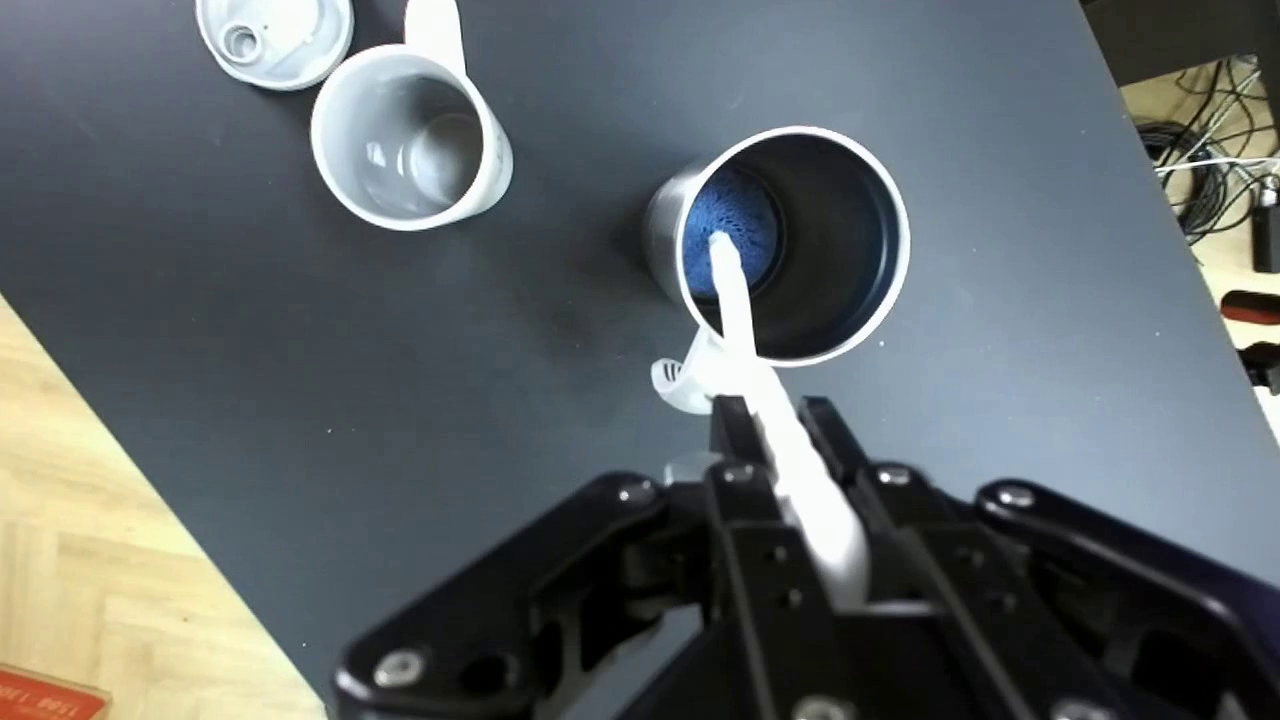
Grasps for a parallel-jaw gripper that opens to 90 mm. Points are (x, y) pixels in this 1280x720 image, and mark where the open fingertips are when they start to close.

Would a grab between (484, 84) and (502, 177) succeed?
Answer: No

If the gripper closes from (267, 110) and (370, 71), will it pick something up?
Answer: No

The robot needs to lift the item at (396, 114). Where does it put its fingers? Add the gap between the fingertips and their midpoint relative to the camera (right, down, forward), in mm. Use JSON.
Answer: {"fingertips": [[337, 203], [510, 199]], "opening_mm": 90, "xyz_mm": [-114, -85, 383]}

